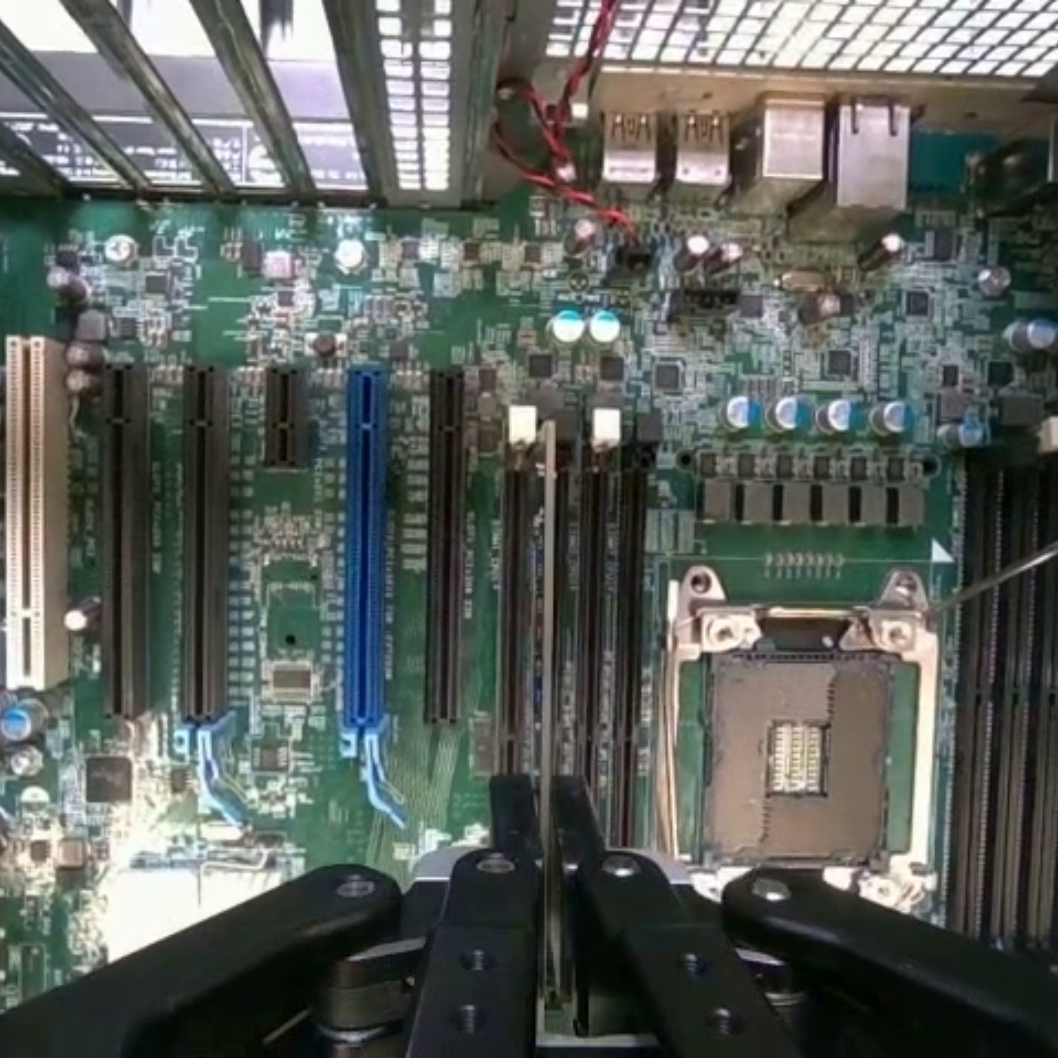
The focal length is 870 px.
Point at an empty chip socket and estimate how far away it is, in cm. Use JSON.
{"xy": [801, 750], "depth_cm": 23.2}
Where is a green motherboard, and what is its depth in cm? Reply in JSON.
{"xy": [296, 596], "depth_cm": 22.7}
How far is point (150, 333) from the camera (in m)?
0.222
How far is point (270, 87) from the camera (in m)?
0.162
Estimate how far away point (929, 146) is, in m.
0.216
